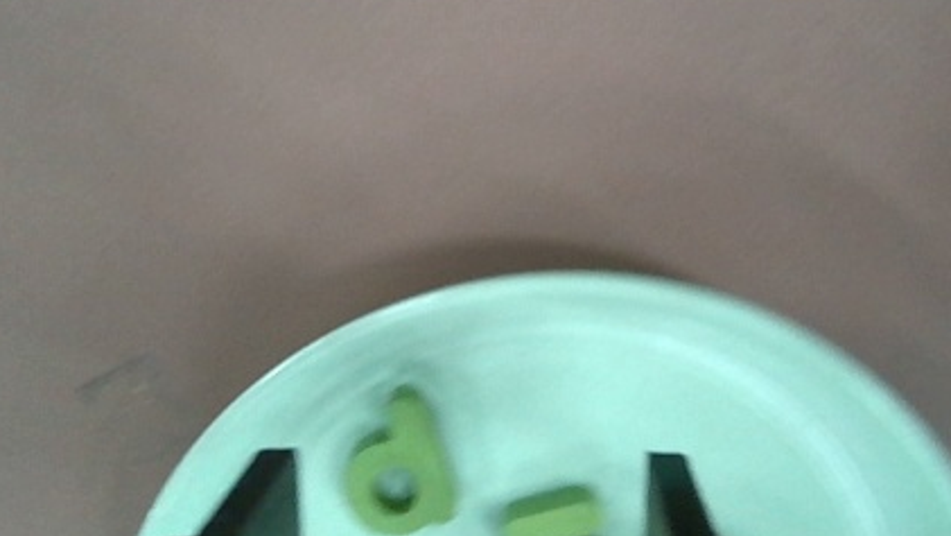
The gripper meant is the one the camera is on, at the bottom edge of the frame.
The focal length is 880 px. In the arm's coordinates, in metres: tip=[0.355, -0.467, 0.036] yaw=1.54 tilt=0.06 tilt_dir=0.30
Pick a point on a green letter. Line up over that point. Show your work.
Green letter: at (398, 476)
Where the gripper would land: (475, 448)
Error right in the picture ≈ -0.017 m
Error up in the picture ≈ -0.006 m
Picture right, in the arm's axes = (cos(yaw), sin(yaw)) = (cos(1.54), sin(1.54)) = (0.031, 1.000)
Picture up, in the arm's axes = (-sin(yaw), cos(yaw)) = (-1.000, 0.031)
Move = error right × picture right + error up × picture up = -0.017 × (0.031, 1.000) + (-0.006) × (-1.000, 0.031) = (0.005, -0.017) m
New position = tip + move = (0.355, -0.467) + (0.005, -0.017) = (0.360, -0.484) m
Length of the move = √(0.005² + (-0.017)²) = 0.018 m
Lined up before the move (within 0.02 m)? 0.018 < 0.02, so yes
